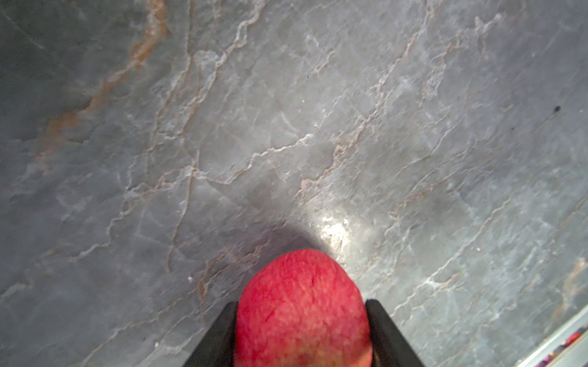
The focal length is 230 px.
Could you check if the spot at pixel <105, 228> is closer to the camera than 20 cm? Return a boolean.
True
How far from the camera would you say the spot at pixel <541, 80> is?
Somewhere near 14 cm.
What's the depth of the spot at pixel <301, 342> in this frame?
Somewhere near 7 cm.
